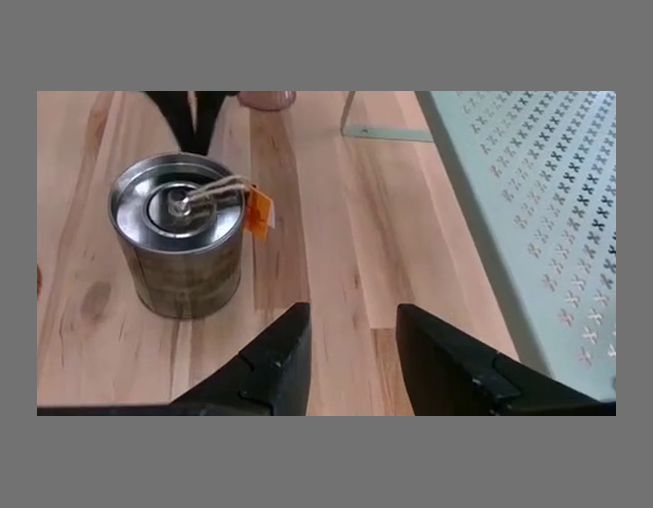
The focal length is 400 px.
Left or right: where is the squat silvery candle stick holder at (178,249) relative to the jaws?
left

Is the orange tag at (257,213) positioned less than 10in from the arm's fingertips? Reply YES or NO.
YES

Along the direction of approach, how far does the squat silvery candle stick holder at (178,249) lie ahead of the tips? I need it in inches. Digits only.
4.1

